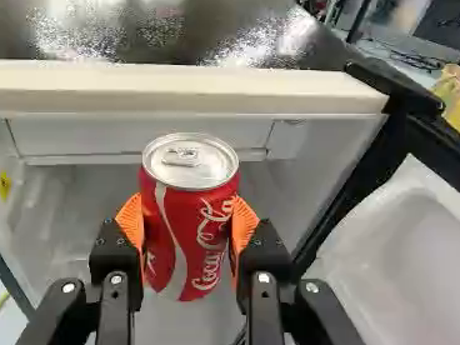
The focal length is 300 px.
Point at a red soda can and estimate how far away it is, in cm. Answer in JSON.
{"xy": [189, 171], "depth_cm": 17.1}
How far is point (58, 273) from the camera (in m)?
0.56
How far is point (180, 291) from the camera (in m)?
0.19
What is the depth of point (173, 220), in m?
0.17
